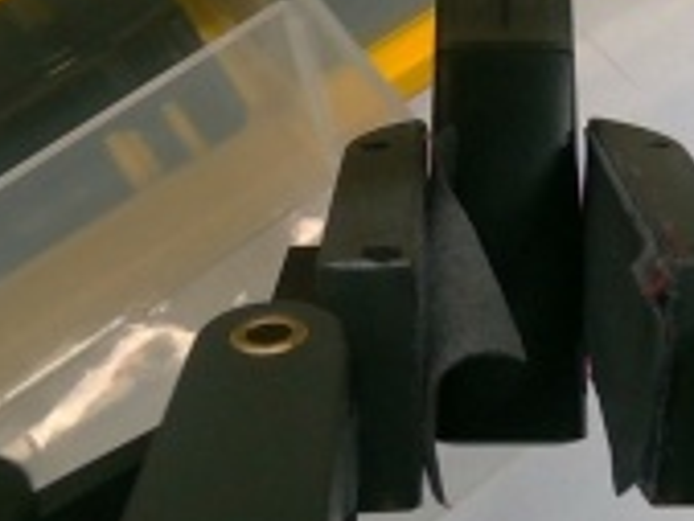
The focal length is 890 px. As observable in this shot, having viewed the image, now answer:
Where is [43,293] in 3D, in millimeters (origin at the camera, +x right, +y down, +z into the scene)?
(-61, 7, 191)

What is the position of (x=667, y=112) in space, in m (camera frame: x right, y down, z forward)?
(0.090, -0.041, 0.240)

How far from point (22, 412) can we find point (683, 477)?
0.604ft

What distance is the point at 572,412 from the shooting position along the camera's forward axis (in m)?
0.11

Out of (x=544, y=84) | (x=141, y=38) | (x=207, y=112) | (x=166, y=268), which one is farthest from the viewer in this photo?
(x=141, y=38)

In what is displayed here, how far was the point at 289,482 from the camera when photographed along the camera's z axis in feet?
0.20

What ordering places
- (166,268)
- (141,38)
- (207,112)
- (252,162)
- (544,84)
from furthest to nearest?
(141,38) → (166,268) → (252,162) → (207,112) → (544,84)

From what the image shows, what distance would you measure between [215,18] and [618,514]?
0.513 feet

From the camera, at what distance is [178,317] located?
233 mm

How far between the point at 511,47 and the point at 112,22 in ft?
0.54

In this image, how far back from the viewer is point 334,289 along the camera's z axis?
0.08 m

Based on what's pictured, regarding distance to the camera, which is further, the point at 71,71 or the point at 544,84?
the point at 71,71

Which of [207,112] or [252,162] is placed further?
[252,162]

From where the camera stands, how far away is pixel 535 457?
21.4cm

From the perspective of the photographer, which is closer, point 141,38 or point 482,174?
point 482,174

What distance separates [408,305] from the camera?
3.19 inches

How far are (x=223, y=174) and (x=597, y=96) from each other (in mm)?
112

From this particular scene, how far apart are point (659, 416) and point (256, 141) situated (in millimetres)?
121

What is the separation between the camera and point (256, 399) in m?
0.07

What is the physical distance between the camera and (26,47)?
23.7 centimetres

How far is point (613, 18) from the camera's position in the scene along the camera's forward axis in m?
0.25

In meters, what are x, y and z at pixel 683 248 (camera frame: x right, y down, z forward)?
(0.031, -0.001, 0.079)

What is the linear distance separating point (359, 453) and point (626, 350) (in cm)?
3.0
